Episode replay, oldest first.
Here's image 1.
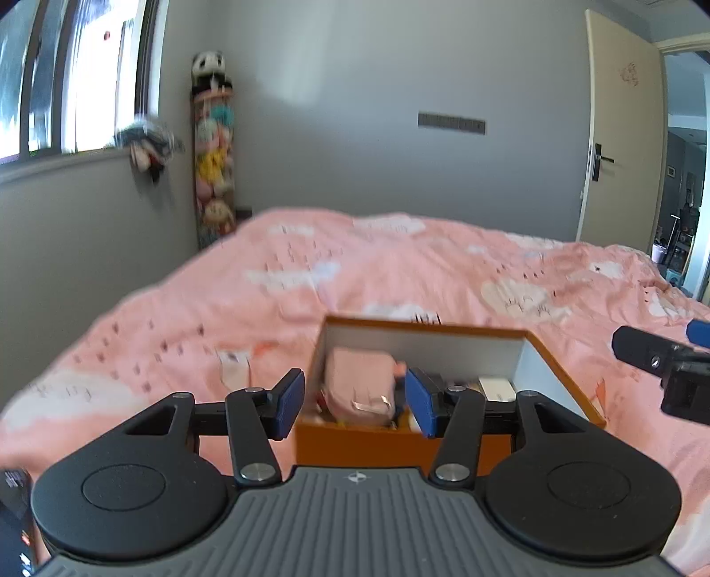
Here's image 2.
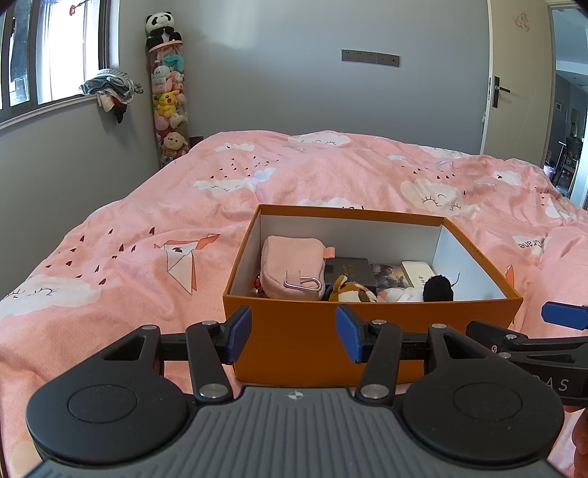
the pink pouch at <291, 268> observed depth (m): 0.342
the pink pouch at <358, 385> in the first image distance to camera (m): 0.376
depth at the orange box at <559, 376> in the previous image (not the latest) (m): 0.336
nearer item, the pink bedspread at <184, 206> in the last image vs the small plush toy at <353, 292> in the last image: small plush toy
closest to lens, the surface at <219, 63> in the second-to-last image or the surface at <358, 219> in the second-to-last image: surface at <358, 219> in the second-to-last image
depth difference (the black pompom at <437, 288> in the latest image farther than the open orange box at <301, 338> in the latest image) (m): 0.036
